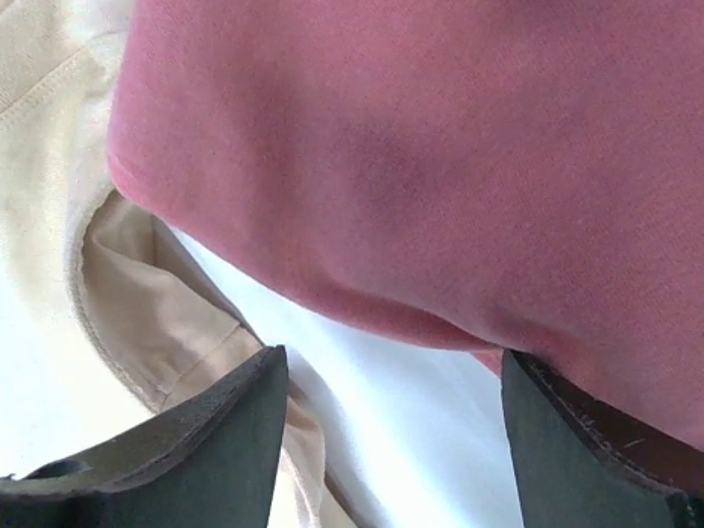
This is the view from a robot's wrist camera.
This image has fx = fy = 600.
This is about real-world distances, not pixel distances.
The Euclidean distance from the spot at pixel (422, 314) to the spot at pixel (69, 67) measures 0.171m.
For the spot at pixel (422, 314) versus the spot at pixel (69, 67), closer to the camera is the spot at pixel (422, 314).
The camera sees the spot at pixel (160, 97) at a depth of 0.163m.
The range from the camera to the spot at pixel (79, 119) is 0.241m.
